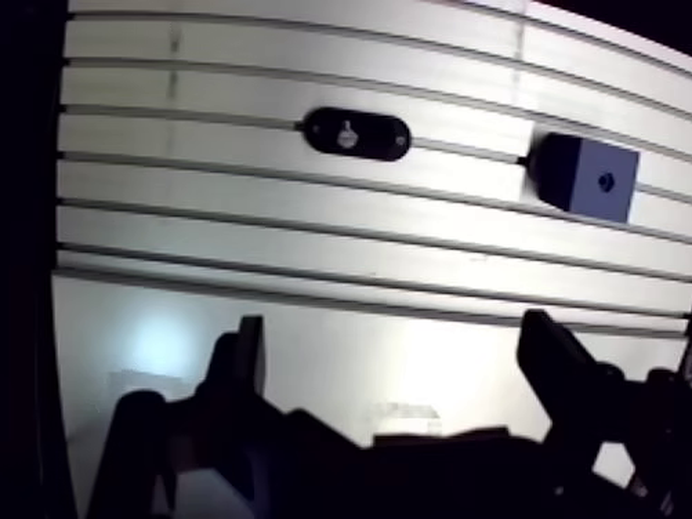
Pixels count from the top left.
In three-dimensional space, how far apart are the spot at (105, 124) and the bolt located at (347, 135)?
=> 24.7 centimetres
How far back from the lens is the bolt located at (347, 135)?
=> 45.9 centimetres
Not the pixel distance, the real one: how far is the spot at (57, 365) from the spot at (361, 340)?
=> 35.2 centimetres
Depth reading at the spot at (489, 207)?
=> 54.5 centimetres
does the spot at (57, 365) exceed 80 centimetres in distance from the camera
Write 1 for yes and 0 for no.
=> 0
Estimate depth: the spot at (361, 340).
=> 55.9 centimetres
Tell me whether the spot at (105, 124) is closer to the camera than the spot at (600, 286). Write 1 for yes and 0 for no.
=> 1
